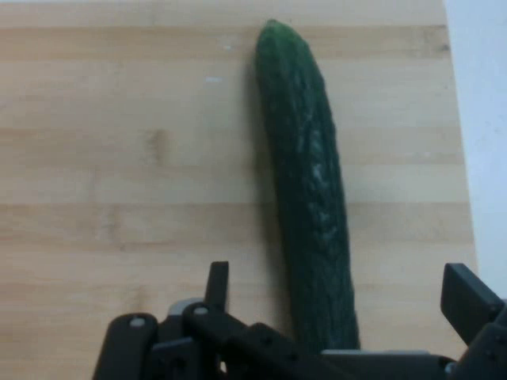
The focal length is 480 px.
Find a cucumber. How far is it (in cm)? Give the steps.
Pixel: (298, 119)
Endpoints: (277, 190), (340, 180)
Size in pixels = √((340 - 277)² + (190 - 180)²) = 64 px
Real size ≈ 3.5 cm
Depth = focal length · real size / size in pixels = 480 · 3.5 / 64 = 26.2 cm
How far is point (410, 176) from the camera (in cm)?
29.0
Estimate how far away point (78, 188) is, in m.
0.290
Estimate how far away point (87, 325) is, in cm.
27.2
